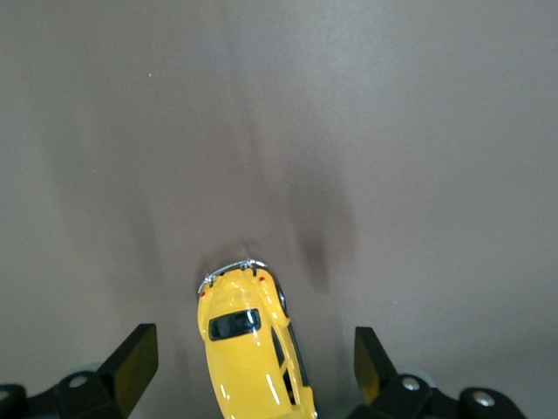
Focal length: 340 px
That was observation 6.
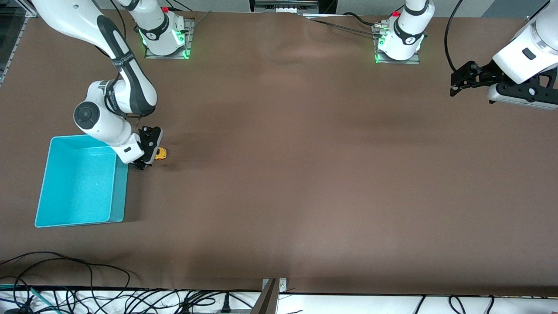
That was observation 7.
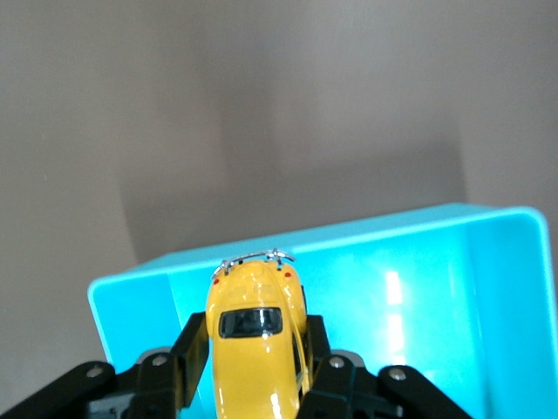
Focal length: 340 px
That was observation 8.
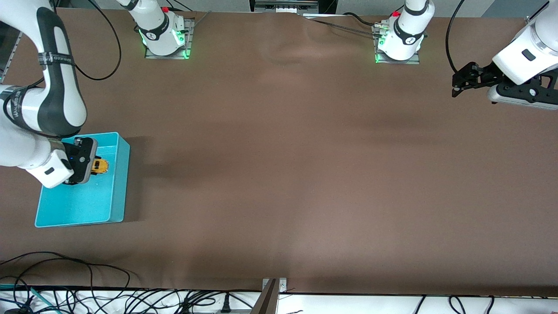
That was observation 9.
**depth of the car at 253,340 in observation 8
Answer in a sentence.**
The image puts the car at 253,340 in observation 8 at a depth of 5.3 inches.

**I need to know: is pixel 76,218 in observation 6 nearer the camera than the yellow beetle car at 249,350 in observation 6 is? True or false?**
False

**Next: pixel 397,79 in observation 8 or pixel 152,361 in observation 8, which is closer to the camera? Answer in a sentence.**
Looking at pixel 397,79 in observation 8 and pixel 152,361 in observation 8, the camera sits closer to pixel 152,361 in observation 8.

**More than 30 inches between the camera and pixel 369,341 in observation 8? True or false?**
False

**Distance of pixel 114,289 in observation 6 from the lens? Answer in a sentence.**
The z-distance from the camera to pixel 114,289 in observation 6 is 7.6 inches.

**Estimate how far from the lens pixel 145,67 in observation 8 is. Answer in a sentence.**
From the lens, pixel 145,67 in observation 8 is about 12.7 inches away.

